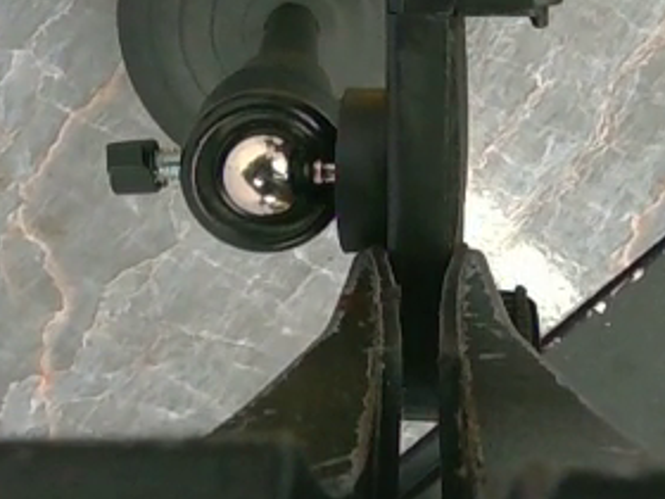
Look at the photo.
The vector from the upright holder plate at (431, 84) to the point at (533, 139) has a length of 20.7 cm.
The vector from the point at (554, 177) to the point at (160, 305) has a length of 15.6 cm.
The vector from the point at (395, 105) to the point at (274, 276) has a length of 22.9 cm.
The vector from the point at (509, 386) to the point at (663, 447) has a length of 30.9 cm.
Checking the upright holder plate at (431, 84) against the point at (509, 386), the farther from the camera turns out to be the upright holder plate at (431, 84).
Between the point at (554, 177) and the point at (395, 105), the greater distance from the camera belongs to the point at (554, 177).
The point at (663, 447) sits 36.8 cm from the camera.
